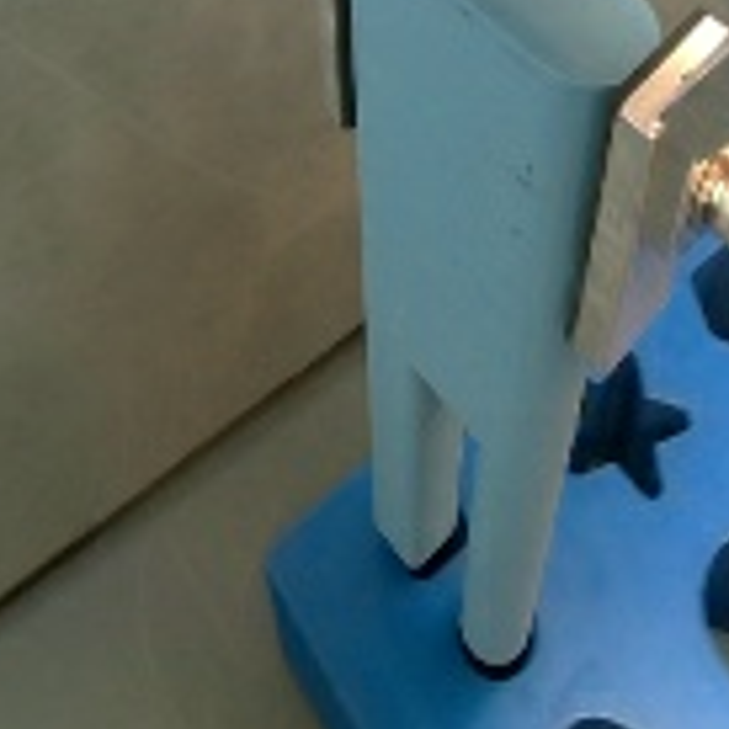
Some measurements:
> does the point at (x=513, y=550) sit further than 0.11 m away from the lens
yep
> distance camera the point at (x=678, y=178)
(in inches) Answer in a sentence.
From the lens, the point at (x=678, y=178) is about 4.3 in away.
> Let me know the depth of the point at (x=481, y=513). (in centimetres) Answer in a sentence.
Relative to the camera, the point at (x=481, y=513) sits at a depth of 18.6 cm.
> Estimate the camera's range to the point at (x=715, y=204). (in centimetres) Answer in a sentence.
In camera coordinates, the point at (x=715, y=204) has a depth of 11.4 cm.
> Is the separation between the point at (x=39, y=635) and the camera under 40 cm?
yep
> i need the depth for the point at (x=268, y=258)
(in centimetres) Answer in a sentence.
The point at (x=268, y=258) appears at a camera distance of 33.6 cm.
